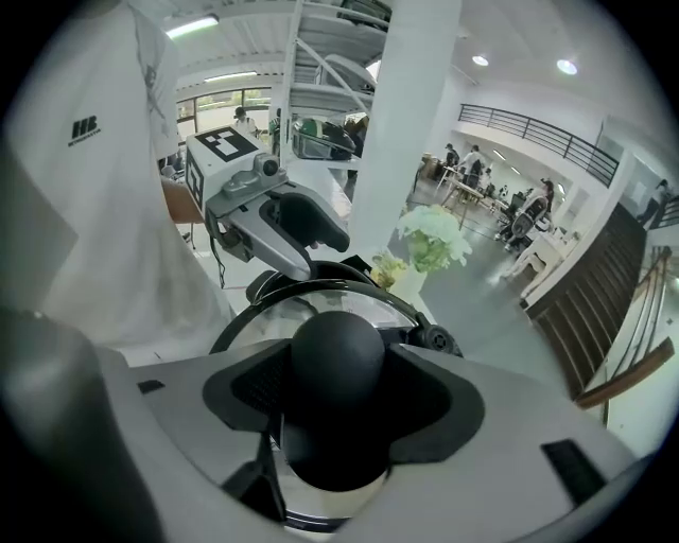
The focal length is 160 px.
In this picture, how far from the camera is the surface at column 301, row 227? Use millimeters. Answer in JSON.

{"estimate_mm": 195}

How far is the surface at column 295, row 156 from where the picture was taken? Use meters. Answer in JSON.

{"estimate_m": 0.900}

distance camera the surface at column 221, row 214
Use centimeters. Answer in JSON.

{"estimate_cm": 12.3}

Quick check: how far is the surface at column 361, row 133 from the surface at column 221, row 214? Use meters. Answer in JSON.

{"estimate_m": 3.363}

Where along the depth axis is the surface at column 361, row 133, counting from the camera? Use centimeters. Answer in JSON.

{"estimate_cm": 244.6}

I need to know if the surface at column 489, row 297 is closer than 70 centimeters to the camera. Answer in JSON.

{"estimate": false}

